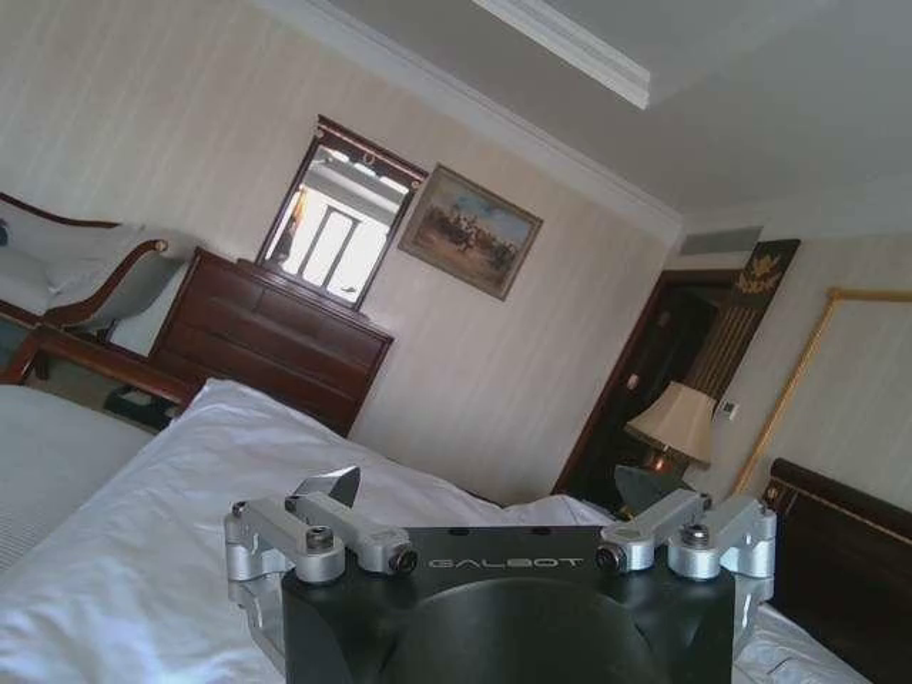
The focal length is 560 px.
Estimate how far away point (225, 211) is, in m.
3.236
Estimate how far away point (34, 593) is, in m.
0.613
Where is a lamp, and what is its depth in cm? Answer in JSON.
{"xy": [673, 426], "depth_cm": 251.9}
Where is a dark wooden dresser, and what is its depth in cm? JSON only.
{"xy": [242, 324], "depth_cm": 292.9}
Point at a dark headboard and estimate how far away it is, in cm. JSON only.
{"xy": [844, 545], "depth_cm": 185.4}
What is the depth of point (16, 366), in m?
1.447
